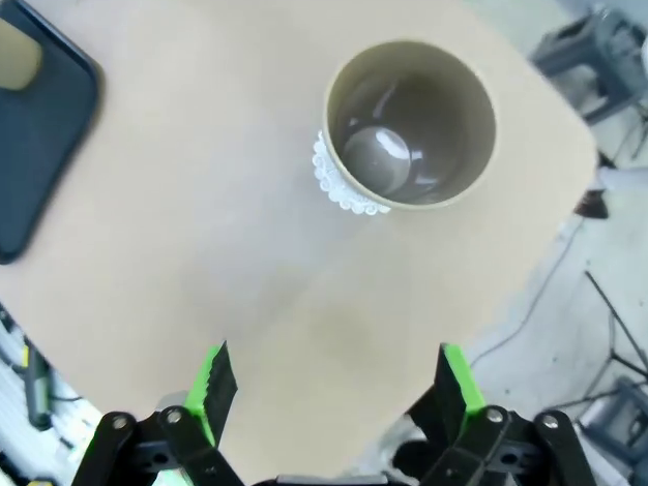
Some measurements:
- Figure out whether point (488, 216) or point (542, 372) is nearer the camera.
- Point (488, 216).
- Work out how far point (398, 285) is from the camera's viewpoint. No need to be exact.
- It's roughly 33 centimeters from the lens.
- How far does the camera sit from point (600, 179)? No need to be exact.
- I'd estimate 73 centimeters.
